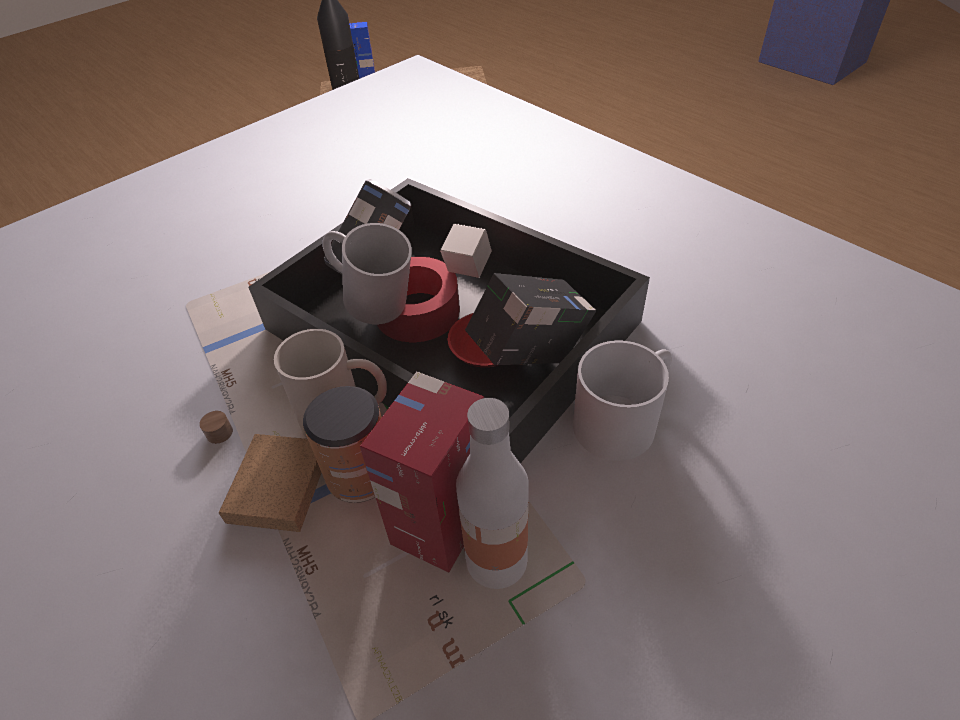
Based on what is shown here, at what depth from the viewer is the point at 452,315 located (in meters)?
0.848

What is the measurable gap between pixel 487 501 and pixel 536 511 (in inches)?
6.92

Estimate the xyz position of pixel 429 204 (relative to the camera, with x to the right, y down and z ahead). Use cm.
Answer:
(-7.4, -22.9, 96.4)

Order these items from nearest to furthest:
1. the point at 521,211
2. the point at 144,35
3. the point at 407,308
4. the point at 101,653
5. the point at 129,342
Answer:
the point at 101,653, the point at 407,308, the point at 129,342, the point at 521,211, the point at 144,35

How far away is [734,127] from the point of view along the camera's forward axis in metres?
2.800

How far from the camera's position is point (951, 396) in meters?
0.751

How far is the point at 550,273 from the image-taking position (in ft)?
2.924

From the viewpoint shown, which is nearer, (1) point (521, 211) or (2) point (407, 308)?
(2) point (407, 308)

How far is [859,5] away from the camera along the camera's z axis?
2767mm

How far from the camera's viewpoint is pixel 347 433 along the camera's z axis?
2.022 ft

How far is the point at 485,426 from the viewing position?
46.4 cm

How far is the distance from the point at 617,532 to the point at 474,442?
0.251 m

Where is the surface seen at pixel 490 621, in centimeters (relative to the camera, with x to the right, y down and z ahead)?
(1.0, 24.0, 60.0)

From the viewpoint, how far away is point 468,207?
0.918m

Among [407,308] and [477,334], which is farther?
[407,308]

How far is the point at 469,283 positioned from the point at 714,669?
21.98 inches

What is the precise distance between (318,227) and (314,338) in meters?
0.373
